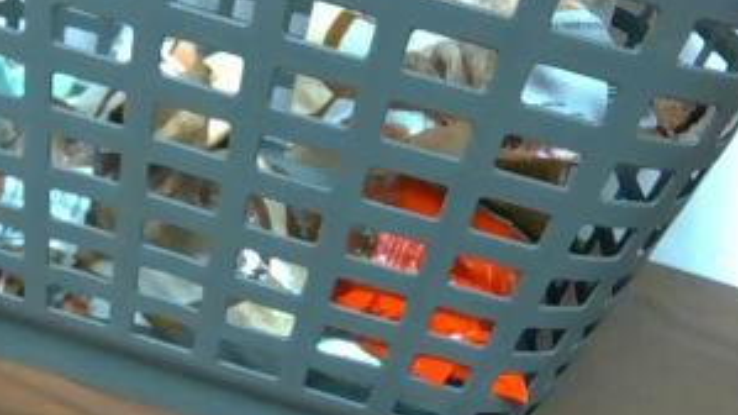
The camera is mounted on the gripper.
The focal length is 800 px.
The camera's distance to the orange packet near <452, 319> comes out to 29 cm.
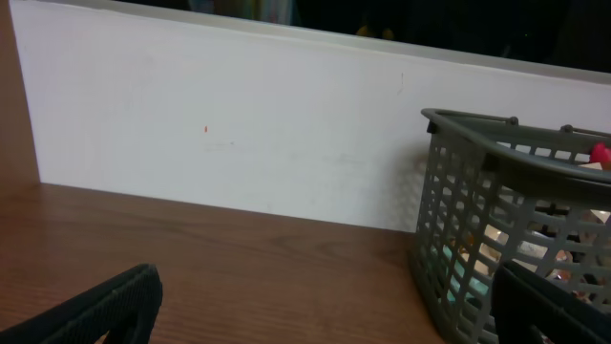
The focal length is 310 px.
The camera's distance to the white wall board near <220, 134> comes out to 62 cm.
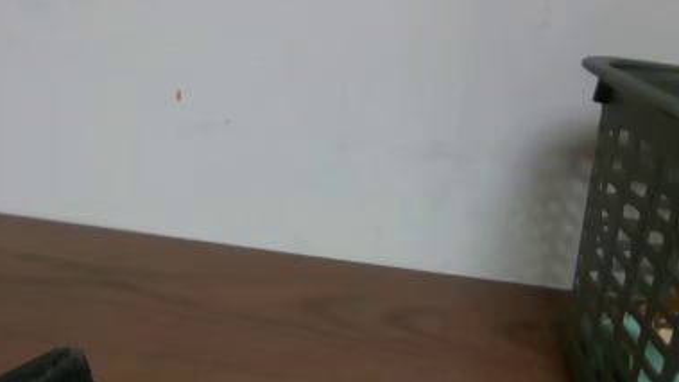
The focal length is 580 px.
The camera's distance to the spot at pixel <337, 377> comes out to 49 cm.
